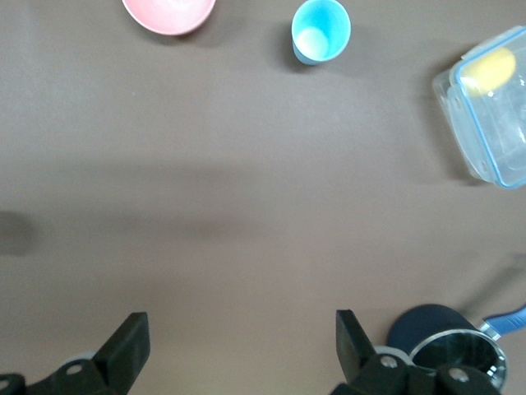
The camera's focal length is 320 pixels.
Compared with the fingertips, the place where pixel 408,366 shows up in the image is lower.
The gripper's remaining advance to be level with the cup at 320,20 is 32.6 centimetres.
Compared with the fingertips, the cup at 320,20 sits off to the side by 9.5 centimetres to the right.
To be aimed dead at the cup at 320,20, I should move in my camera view up.
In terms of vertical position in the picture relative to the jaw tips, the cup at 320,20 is further up.
